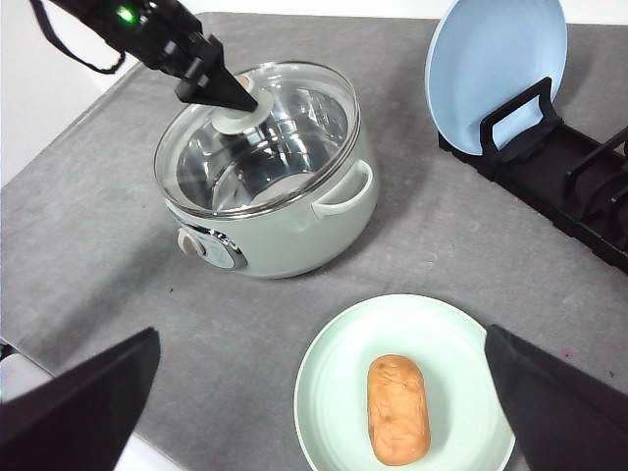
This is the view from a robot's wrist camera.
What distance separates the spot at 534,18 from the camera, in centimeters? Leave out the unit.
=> 51.1
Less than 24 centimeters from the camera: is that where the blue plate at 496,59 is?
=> No.
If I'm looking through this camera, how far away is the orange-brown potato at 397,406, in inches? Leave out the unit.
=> 14.7
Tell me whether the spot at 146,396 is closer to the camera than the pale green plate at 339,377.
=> Yes.
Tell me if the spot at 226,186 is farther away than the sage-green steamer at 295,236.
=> Yes.
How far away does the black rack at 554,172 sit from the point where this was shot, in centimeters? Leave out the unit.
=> 52.1
